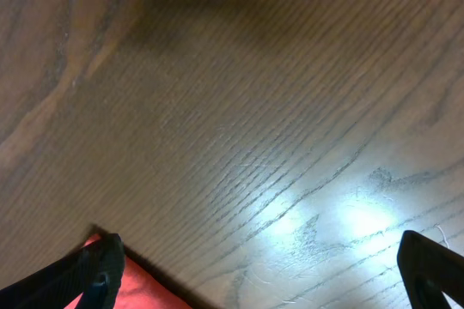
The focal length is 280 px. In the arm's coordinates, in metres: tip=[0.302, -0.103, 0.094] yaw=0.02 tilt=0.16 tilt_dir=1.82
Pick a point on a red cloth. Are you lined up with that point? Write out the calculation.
Red cloth: at (142, 293)
Where the gripper would land: (265, 162)
Error right in the picture ~ -0.105 m
Error up in the picture ~ -0.121 m
Picture right, in the arm's axes = (cos(yaw), sin(yaw)) = (cos(0.02), sin(0.02)) = (1.000, 0.020)
Picture up, in the arm's axes = (-sin(yaw), cos(yaw)) = (-0.020, 1.000)
Move = error right * picture right + error up * picture up = -0.105 * (1.000, 0.020) + (-0.121) * (-0.020, 1.000) = (-0.103, -0.123) m
Goal = tip + move = (0.302, -0.103) + (-0.103, -0.123) = (0.199, -0.226) m
Length of the move = sqrt((-0.103)**2 + (-0.123)**2) = 0.160 m
Lined up (within 0.02 m)? 0.160 >= 0.02, so no
